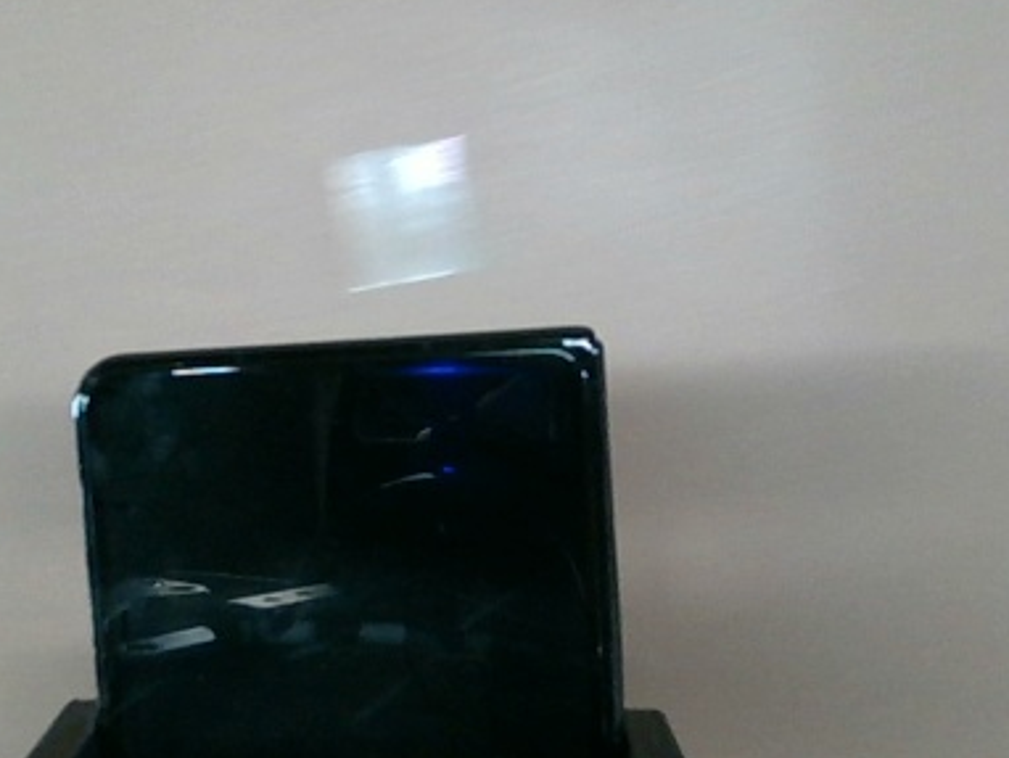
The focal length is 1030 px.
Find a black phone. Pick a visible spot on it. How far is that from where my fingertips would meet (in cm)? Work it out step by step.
Where the fingertips would meet: pixel (366, 744), depth ≈ 16.4 cm
Black phone: pixel (355, 563), depth ≈ 13.0 cm
Forward = object depth − fingertip depth = 13.0 − 16.4 = -3.4 cm
Right of the fingertips ≈ 0.1 cm
Down from the fingertips ≈ -3.6 cm
Straight-line distance = √(forward² + right² + down²) = √((-3.4)² + 0.1² + (-3.6)²) = 5.0 cm
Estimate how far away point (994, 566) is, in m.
0.223
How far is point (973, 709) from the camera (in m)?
0.226
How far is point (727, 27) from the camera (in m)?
0.218
